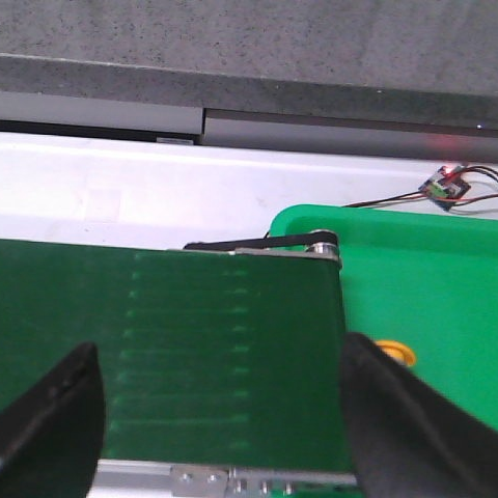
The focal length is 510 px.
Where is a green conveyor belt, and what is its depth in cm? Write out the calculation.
Position in the image: (95, 331)
Endpoints: (113, 457), (124, 248)
Size in pixels = sqrt((124 - 113)^2 + (457 - 248)^2) = 209 px
Physical size: about 14.1 cm
Distance = focal length * physical size / size in pixels = 510 * 14.1 / 209 = 34.4 cm
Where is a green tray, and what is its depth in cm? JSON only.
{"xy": [468, 291], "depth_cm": 44.9}
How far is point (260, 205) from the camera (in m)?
0.495
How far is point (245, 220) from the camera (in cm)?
48.2
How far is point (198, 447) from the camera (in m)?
0.294
